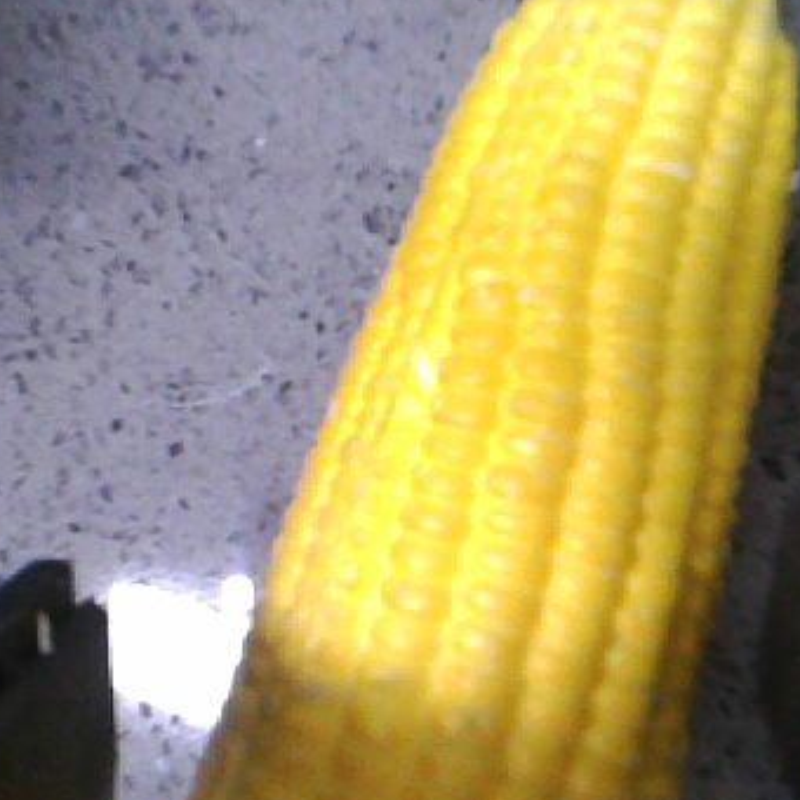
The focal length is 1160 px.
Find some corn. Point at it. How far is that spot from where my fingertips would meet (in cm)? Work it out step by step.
Where the fingertips would meet: pixel (436, 636), depth ≈ 11.7 cm
Corn: pixel (452, 732), depth ≈ 11.3 cm
Ahead = object depth - fingertip depth = 11.3 - 11.7 = -0.4 cm
Right of the fingertips ≈ 0.2 cm
Down from the fingertips ≈ 0.8 cm
Distance = sqrt(ahead^2 + right^2 + down^2) = sqrt((-0.4)^2 + 0.2^2 + 0.8^2) = 0.9 cm
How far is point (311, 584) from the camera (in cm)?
12.2
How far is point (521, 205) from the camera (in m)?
0.128
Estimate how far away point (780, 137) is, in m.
0.134
